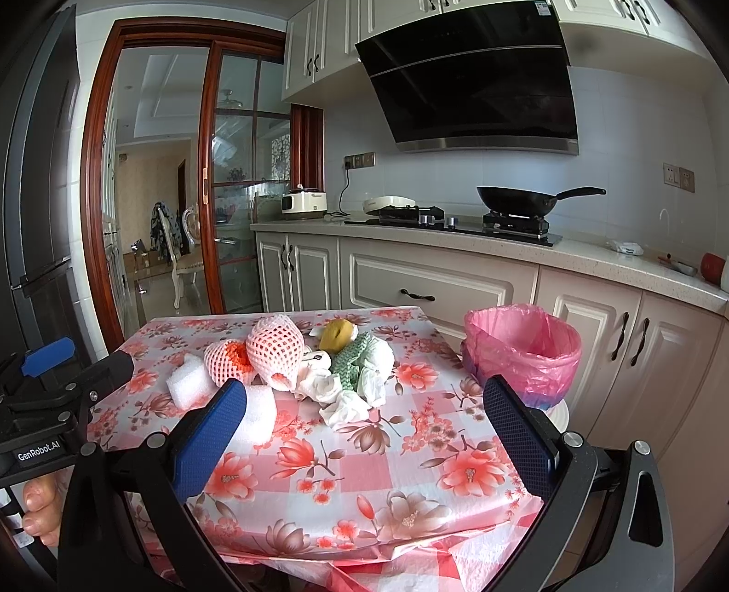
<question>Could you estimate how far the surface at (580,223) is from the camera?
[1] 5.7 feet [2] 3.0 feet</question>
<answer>[2]</answer>
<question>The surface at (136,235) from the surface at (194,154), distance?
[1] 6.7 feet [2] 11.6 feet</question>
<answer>[1]</answer>
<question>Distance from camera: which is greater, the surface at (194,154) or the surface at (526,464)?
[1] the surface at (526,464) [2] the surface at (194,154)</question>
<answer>[2]</answer>
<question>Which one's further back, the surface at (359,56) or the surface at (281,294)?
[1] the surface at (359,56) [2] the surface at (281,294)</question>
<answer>[2]</answer>
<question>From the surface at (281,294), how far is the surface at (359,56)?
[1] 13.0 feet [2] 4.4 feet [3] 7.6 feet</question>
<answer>[2]</answer>
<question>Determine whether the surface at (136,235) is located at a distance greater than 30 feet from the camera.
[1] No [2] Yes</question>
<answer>[1]</answer>
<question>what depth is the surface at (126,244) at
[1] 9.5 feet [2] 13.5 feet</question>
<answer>[2]</answer>
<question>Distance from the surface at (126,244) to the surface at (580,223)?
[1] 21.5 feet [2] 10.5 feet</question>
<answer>[1]</answer>
